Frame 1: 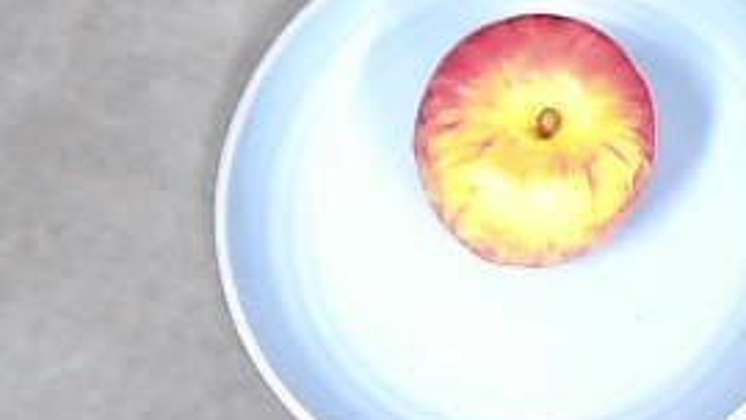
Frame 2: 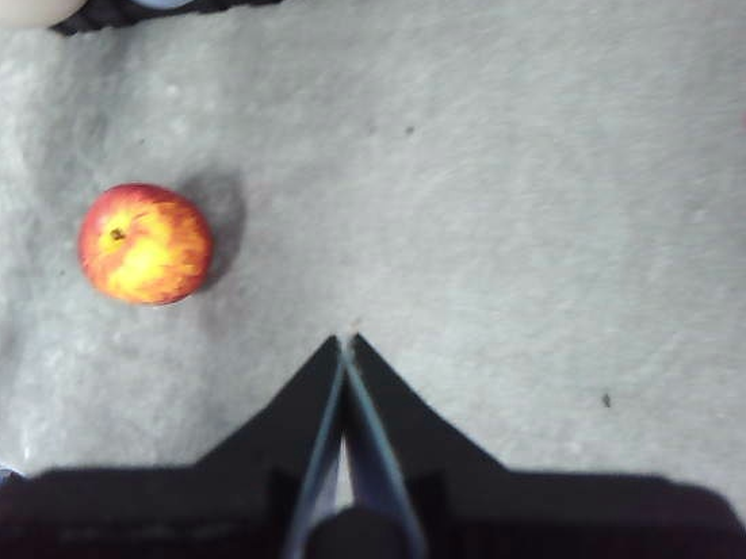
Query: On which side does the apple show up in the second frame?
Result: Left
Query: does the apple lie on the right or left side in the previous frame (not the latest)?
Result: Right
